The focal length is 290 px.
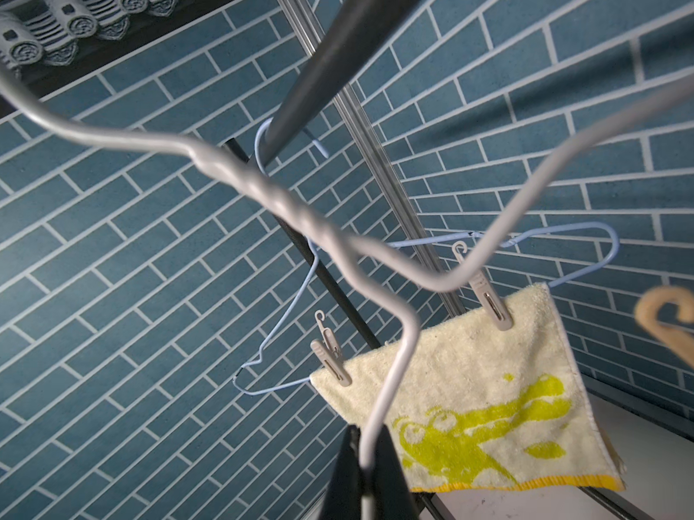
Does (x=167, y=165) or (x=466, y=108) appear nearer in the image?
(x=466, y=108)

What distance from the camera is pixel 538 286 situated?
0.735ft

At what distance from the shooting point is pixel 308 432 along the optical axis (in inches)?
26.63

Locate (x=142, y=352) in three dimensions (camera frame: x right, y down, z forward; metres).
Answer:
(-0.355, 0.151, 0.521)

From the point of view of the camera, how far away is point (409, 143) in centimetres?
53.5

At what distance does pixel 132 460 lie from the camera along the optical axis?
0.538 meters

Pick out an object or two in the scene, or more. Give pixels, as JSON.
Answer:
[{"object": "white hanger", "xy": [390, 381]}]

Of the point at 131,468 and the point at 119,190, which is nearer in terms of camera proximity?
the point at 119,190

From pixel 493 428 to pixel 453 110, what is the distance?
38.3 centimetres

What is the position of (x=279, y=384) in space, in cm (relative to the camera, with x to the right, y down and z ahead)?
(-14.4, 25.3, 63.4)

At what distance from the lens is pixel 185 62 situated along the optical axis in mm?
505

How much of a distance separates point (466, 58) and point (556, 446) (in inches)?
16.52

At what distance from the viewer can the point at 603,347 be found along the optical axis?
1.516ft

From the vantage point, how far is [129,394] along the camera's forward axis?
1.717 feet

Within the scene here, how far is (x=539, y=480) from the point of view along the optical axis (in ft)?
0.988

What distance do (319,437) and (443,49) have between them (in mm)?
745

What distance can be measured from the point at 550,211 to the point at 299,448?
673 mm

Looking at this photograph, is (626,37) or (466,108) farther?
(466,108)
